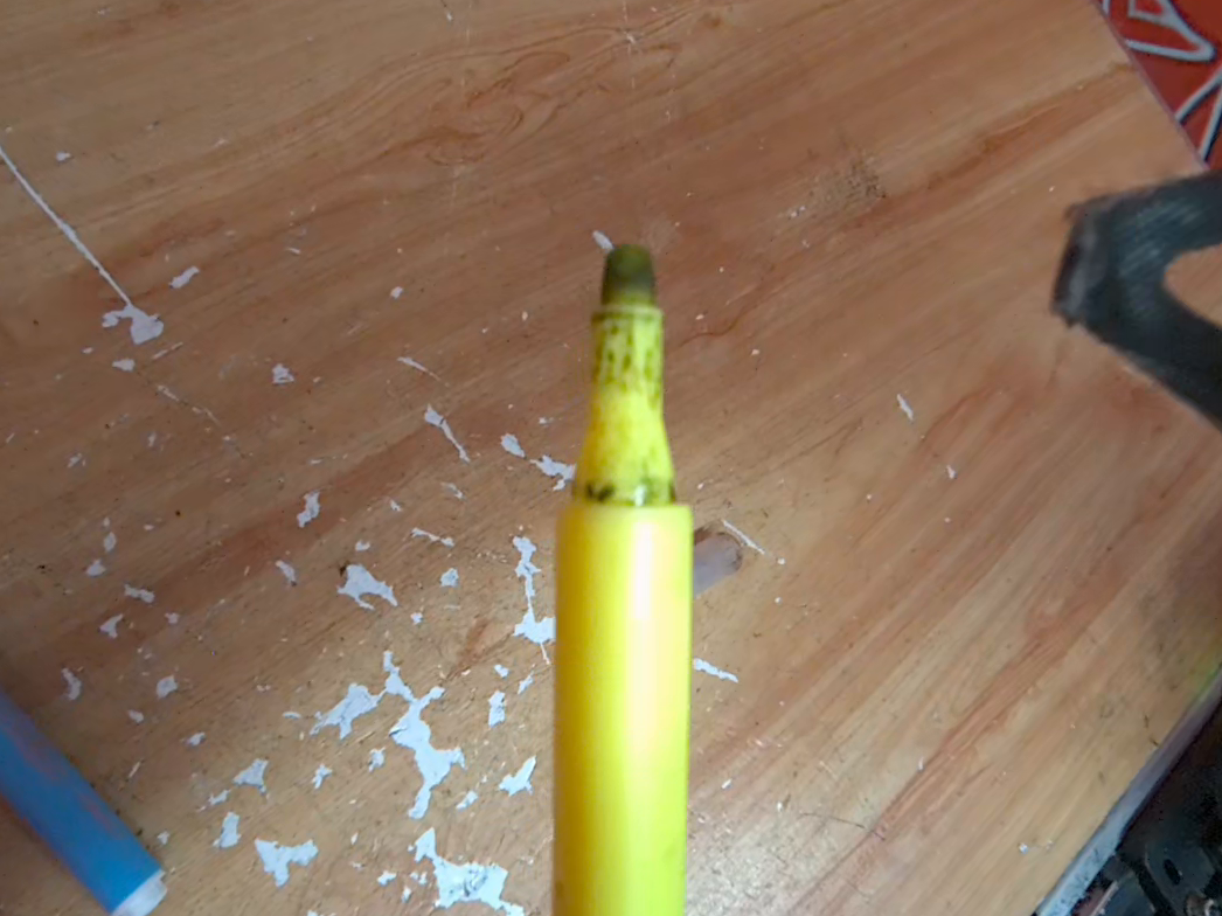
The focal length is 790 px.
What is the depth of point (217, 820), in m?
0.229
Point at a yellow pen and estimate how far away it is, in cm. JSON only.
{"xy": [617, 744], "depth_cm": 8.2}
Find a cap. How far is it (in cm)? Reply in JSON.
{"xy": [722, 561], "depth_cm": 30.0}
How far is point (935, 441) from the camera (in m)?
0.349
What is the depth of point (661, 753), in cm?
8.3
